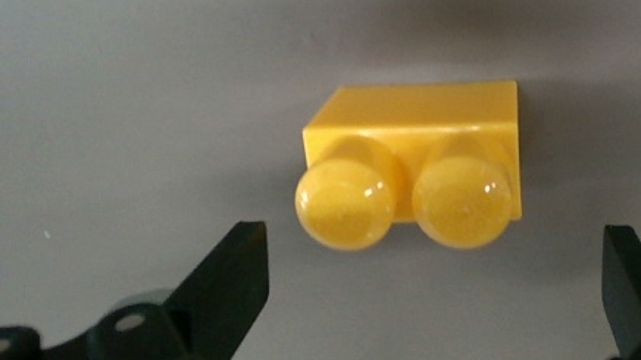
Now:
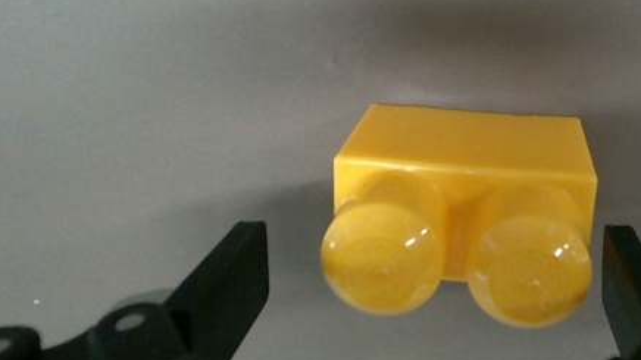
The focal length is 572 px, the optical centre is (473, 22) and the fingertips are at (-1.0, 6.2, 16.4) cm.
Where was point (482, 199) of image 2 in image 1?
[426, 152]
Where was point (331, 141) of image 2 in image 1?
[306, 114]
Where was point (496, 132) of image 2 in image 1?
[443, 101]
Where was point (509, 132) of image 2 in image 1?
[454, 100]
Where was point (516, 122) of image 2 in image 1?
[460, 89]
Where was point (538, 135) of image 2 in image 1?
[479, 100]
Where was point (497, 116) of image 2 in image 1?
[445, 86]
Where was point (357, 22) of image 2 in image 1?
[333, 5]
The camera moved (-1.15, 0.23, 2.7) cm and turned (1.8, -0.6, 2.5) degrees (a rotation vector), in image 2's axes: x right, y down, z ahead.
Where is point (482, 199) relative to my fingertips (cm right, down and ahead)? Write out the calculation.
Same point in image 1: (426, 152)
Lens distortion: small
Corrected for the turn = (426, 152) rotated by (-1.8, 0.6, -2.5) degrees = (438, 173)
Parallax in x = 438 - 482 = -44 px
Pixels from centre = 438 - 473 = -35 px
Depth = (focal length * move right - pixels from centre * move ahead) / parallax = (572 * (-1.15) - (-35) * 2.7) / (-44) = (-657.8 - (-94.5)) / (-44) = -563.3 / (-44) = 12.8 cm
Right of the camera = (x - centre x) * depth / focal length = (482 - 473) * 12.8 / 572 = 0.2 cm
Down from the camera = (y - centre y) * depth / focal length = (199 - 22) * 12.8 / 572 = 4.0 cm
Offset = (right, down, depth) - fingertips = (0.2, 4.0, 12.8) - (-1.0, 6.2, 16.4) = (1.2, -2.2, -3.6) cm
Between the fingers? no
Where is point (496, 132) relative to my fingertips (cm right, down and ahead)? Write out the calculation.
Same point in image 1: (443, 101)
Lens distortion: small
Corrected for the turn = (443, 101) rotated by (-1.8, 0.6, -2.5) degrees = (453, 120)
Parallax in x = 453 - 496 = -43 px
Pixels from centre = 453 - 473 = -20 px
Depth = (focal length * move right - pixels from centre * move ahead) / parallax = (572 * (-1.15) - (-20) * 2.7) / (-43) = (-657.8 - (-54)) / (-43) = -603.8 / (-43) = 14.0 cm
Right of the camera = (x - centre x) * depth / focal length = (496 - 473) * 14.0 / 572 = 0.6 cm
Down from the camera = (y - centre y) * depth / focal length = (132 - 22) * 14.0 / 572 = 2.7 cm
Offset = (right, down, depth) - fingertips = (0.6, 2.7, 14.0) - (-1.0, 6.2, 16.4) = (1.6, -3.5, -2.4) cm
Between the fingers? no
